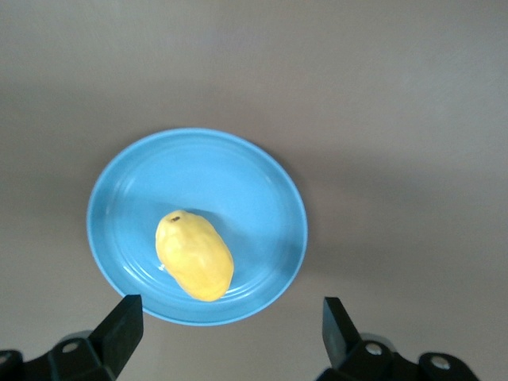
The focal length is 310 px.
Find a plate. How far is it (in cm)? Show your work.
Position in the image: (210, 174)
Endpoints: (87, 226), (306, 226)
Span in the image = 306 - 87 = 219 px
True span: about 19.6 cm
Distance = focal length * true span / span in the image = 310 * 19.6 / 219 = 27.7 cm
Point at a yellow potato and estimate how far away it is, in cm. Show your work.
Position in the image: (193, 252)
Endpoints: (165, 216), (224, 294)
Span in the image = sqrt((224 - 165)^2 + (294 - 216)^2) = 98 px
True span: about 8.5 cm
Distance = focal length * true span / span in the image = 310 * 8.5 / 98 = 26.9 cm
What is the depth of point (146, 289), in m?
0.307
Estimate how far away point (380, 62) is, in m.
0.257
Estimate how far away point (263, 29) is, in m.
0.248
